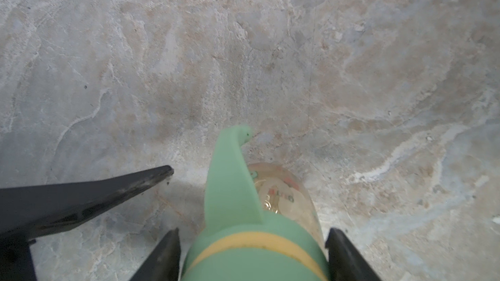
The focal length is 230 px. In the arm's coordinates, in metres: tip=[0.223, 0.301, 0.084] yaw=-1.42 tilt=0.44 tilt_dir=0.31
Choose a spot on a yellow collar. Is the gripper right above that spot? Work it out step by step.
Yellow collar: at (258, 242)
Going straight down, the gripper lands at: (269, 181)
Gap right in the picture ~ 0.000 m
Gap up in the picture ~ 0.013 m (measured in the arm's xy plane; from this camera angle, the point appears below the landing spot)
Picture right, in the arm's axes = (cos(yaw), sin(yaw)) = (cos(-1.42), sin(-1.42)) = (0.150, -0.989)
Picture up, in the arm's axes = (-sin(yaw), cos(yaw)) = (0.989, 0.150)
Move = gap right * picture right + gap up * picture up = 0.000 * (0.150, -0.989) + 0.013 * (0.989, 0.150) = (0.013, 0.002) m
New position = tip + move = (0.223, 0.301) + (0.013, 0.002) = (0.236, 0.303) m
Length of the move = sqrt(0.013**2 + 0.002**2) = 0.013 m
Lined up (within 0.02 m)? 0.013 < 0.02, so yes
